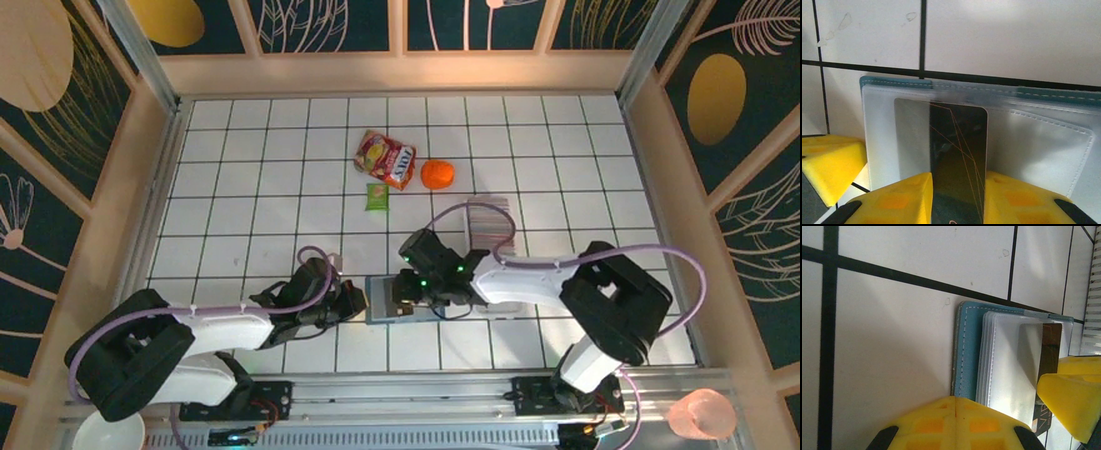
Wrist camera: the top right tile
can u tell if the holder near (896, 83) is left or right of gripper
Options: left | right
left
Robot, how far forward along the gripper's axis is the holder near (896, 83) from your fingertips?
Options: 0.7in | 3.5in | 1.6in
1.6in
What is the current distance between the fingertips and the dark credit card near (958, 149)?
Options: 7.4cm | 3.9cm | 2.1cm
2.1cm
